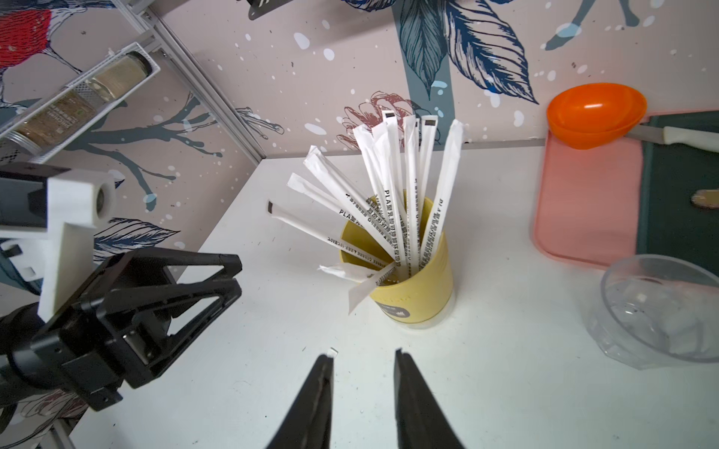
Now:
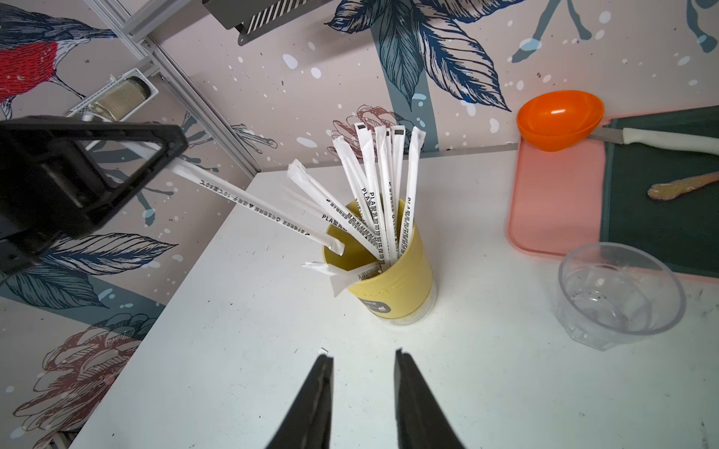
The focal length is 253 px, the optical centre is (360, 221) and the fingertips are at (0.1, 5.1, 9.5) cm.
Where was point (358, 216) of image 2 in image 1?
[379, 213]
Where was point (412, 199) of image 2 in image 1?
[445, 202]
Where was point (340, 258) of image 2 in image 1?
[356, 258]
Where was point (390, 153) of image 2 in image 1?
[417, 146]
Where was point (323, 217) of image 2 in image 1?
[341, 212]
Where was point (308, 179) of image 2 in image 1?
[327, 171]
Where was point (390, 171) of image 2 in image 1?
[417, 166]
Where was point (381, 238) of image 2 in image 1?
[397, 238]
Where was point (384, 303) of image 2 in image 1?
[404, 309]
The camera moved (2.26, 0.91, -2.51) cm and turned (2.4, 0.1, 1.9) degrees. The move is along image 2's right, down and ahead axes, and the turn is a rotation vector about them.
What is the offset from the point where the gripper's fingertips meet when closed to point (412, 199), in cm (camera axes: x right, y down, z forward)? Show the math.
Match in image 1: (445, 202)
Lens distortion: small
Corrected for the turn = (445, 202) rotated by (-2.4, -0.1, -1.9) degrees = (444, 210)
Parallax in x = 444 - 412 = 32 px
Pixels from centre = 444 - 360 = 84 px
Depth = (focal length * move right - pixels from centre * move ahead) / parallax = (253 * 2.26 - 84 * (-2.51)) / 32 = (571.78 - (-210.84)) / 32 = 782.62 / 32 = 24.5 cm
Right of the camera = (x - centre x) * depth / focal length = (412 - 360) * 24.5 / 253 = 5.0 cm
Down from the camera = (y - centre y) * depth / focal length = (199 - 221) * 24.5 / 253 = -2.1 cm
Offset = (right, down, depth) - fingertips = (5.0, -2.1, 24.5) - (0.1, 5.1, 9.5) = (4.9, -7.2, 15.0) cm
If I closed now, would that point be between the fingertips? no
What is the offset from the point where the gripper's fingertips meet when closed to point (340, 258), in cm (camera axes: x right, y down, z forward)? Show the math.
Match in image 1: (356, 258)
Lens distortion: small
Corrected for the turn = (356, 258) rotated by (-2.4, -0.1, -1.9) degrees = (357, 269)
Parallax in x = 357 - 340 = 17 px
Pixels from centre = 357 - 360 = -3 px
Depth = (focal length * move right - pixels from centre * move ahead) / parallax = (253 * 2.26 - (-3) * (-2.51)) / 17 = (571.78 - 7.53) / 17 = 564.25 / 17 = 33.2 cm
Right of the camera ≈ -2.6 cm
Down from the camera ≈ 4.5 cm
Offset = (right, down, depth) - fingertips = (-2.6, 4.5, 33.2) - (0.1, 5.1, 9.5) = (-2.7, -0.6, 23.7) cm
If I closed now, would that point be between the fingertips? no
